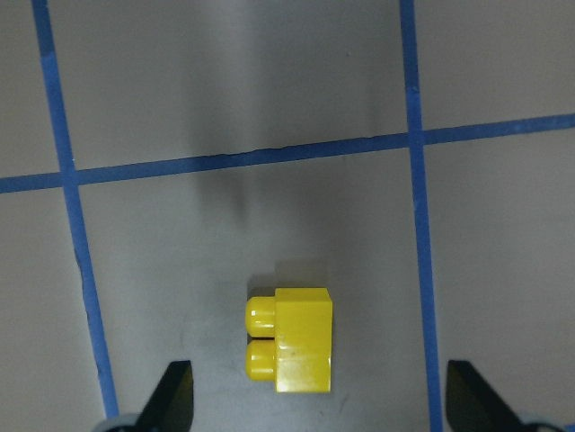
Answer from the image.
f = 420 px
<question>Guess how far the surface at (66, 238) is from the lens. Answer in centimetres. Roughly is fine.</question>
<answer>28 cm.</answer>
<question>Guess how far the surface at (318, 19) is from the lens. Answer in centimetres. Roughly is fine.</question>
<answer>27 cm.</answer>
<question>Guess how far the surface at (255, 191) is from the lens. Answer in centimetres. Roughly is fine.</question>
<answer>28 cm.</answer>
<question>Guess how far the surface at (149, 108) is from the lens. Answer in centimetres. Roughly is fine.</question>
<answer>27 cm.</answer>
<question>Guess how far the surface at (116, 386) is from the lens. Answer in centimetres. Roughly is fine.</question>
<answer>30 cm.</answer>
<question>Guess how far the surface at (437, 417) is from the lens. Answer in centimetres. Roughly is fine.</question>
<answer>31 cm.</answer>
